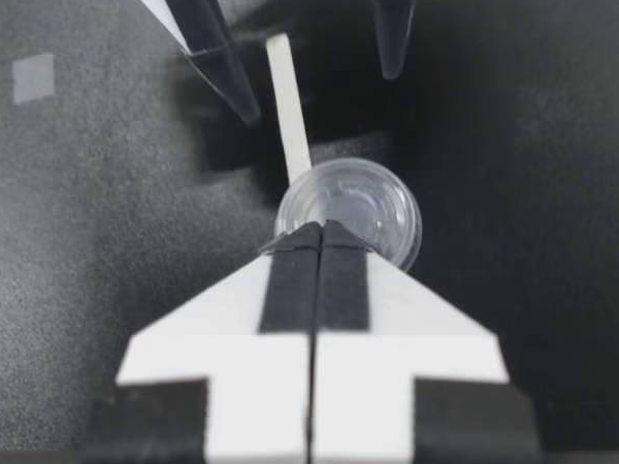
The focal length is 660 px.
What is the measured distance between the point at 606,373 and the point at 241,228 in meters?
0.134

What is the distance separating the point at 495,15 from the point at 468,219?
0.277 ft

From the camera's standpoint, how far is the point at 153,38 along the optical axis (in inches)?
11.01

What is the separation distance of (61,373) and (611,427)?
0.618ft

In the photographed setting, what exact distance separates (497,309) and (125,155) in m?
0.154

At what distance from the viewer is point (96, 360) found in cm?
23.8

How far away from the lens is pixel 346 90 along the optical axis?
25.5 centimetres

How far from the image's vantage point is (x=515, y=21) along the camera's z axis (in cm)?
25.4

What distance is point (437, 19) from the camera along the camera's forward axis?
0.848ft

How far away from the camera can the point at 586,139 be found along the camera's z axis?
23.4 cm

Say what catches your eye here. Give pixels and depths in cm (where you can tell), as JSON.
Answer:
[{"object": "strip", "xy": [287, 106], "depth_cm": 25.7}, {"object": "cup", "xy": [363, 200]}]

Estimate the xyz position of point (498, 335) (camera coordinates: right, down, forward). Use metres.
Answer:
(0.063, 0.034, 0.217)

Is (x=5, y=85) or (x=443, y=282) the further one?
(x=5, y=85)

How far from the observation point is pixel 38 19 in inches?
11.59

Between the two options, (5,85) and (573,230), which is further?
(5,85)

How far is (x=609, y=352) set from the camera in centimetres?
21.0

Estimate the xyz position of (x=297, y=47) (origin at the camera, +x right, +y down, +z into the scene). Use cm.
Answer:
(-0.5, -7.4, 26.5)
